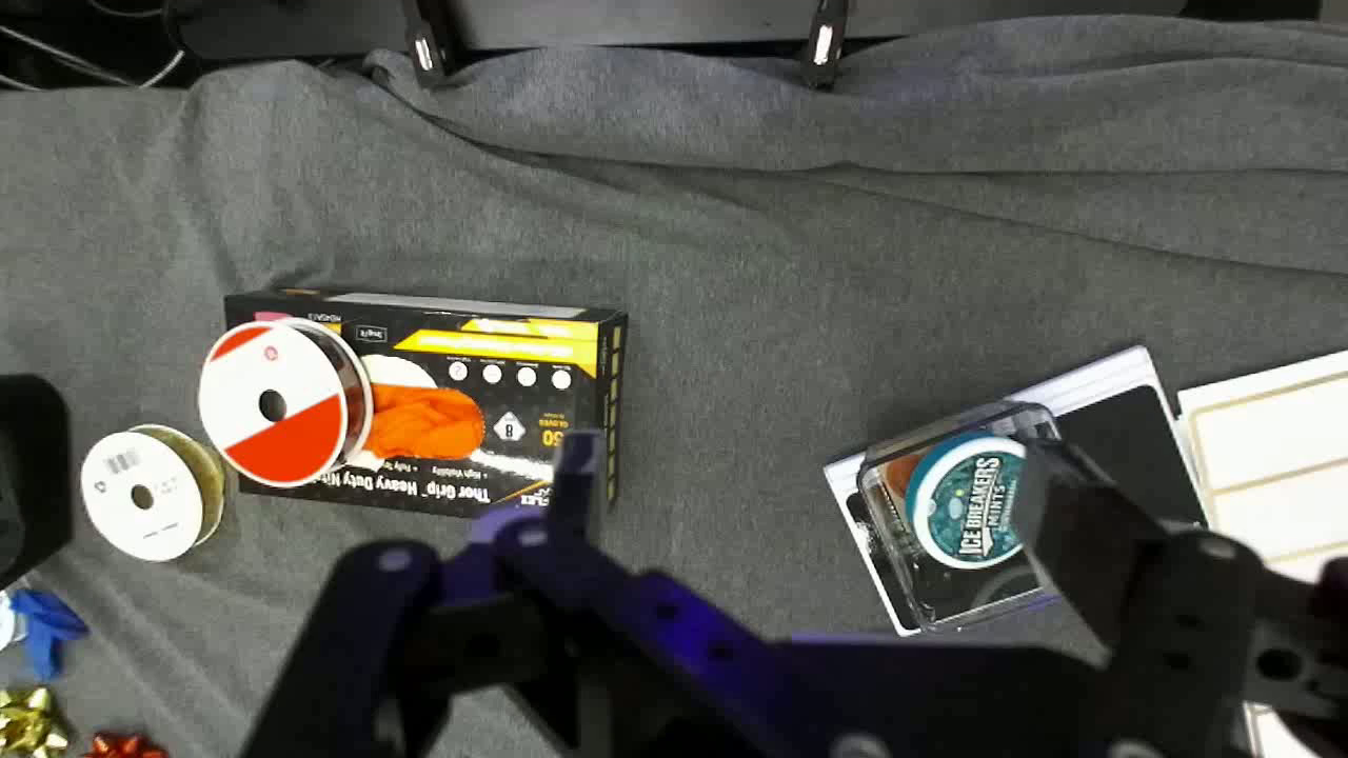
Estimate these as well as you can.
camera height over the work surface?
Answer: 48.8 centimeters.
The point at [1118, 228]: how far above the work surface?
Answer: 0.0 centimeters.
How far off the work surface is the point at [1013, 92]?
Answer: 1.5 centimeters.
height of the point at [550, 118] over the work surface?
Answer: 2.9 centimeters.
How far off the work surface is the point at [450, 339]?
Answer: 6.0 centimeters.
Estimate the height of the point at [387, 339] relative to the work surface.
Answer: 5.9 centimeters.
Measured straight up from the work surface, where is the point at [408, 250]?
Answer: 0.0 centimeters.
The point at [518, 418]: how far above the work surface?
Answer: 6.1 centimeters.
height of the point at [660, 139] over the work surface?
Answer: 2.6 centimeters.
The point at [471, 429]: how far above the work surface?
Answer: 6.3 centimeters.
